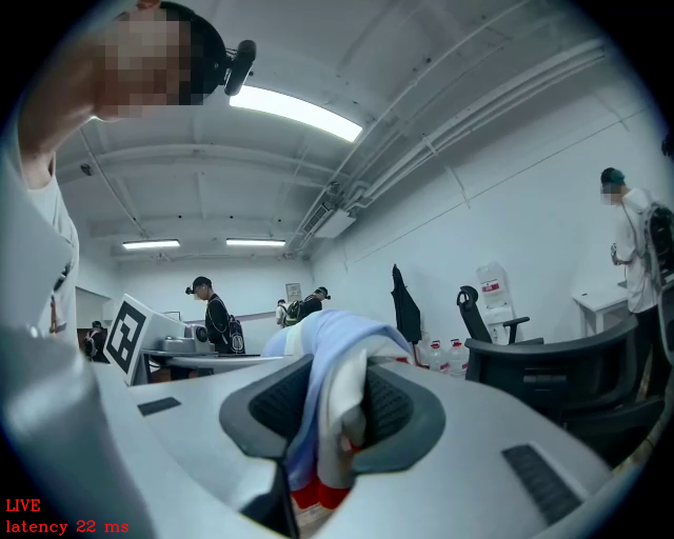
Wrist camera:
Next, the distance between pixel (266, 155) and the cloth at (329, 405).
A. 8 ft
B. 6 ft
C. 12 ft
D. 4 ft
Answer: A
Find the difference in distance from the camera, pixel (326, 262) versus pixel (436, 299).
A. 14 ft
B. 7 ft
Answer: B
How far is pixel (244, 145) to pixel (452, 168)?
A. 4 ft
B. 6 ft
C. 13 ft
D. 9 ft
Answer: D
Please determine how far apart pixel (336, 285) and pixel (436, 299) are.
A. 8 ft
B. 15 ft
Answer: A
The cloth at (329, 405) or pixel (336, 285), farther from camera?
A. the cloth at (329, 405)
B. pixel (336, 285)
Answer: B
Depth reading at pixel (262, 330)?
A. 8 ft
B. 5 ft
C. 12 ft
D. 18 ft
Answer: C
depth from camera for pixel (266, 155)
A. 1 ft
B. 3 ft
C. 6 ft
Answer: C
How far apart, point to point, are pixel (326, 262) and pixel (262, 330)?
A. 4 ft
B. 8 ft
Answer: B
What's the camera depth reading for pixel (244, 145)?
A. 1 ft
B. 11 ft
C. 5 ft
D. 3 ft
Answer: C
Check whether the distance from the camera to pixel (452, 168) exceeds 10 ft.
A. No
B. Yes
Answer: A
